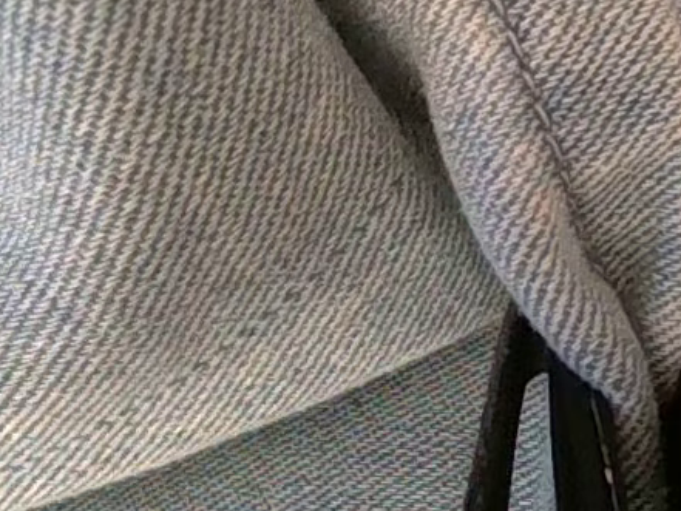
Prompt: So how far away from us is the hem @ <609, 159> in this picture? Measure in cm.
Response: 10

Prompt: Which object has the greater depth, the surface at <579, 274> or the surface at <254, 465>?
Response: surface at <254, 465>

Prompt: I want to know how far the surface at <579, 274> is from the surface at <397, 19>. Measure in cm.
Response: 3

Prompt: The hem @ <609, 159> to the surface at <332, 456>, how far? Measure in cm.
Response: 5

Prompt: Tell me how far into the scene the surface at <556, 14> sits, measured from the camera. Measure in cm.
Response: 9

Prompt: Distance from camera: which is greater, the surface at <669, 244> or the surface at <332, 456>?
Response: surface at <332, 456>

